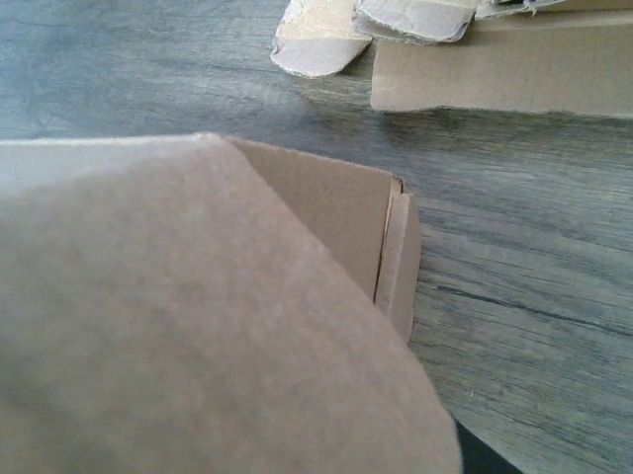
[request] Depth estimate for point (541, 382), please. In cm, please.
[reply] Depth: 13.6 cm.
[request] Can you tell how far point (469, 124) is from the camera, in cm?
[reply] Roughly 17.4 cm.
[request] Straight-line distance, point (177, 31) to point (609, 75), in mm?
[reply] Roughly 261 mm.
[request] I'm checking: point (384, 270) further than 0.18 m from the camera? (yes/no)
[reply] No
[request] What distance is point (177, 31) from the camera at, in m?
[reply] The camera is 0.273 m from point (177, 31).
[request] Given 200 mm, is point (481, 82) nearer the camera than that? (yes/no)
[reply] Yes
